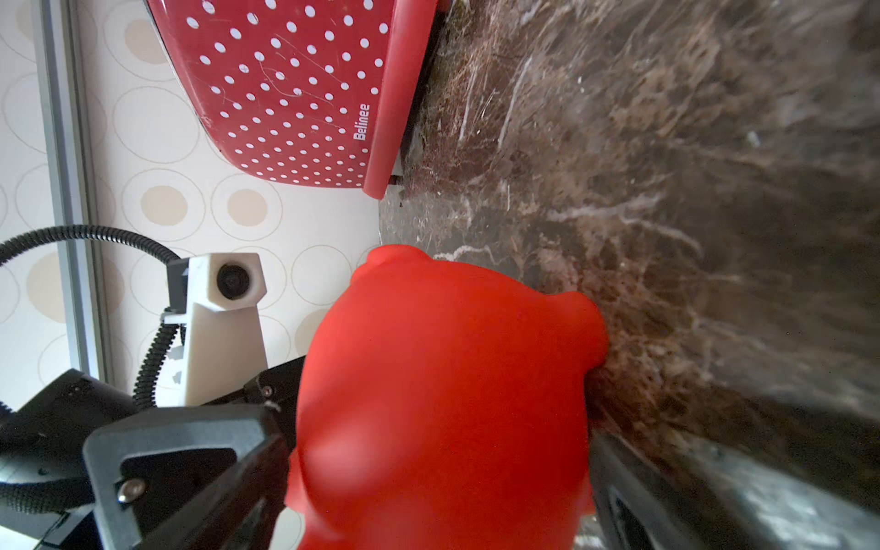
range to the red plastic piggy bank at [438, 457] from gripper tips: 1.5 cm.
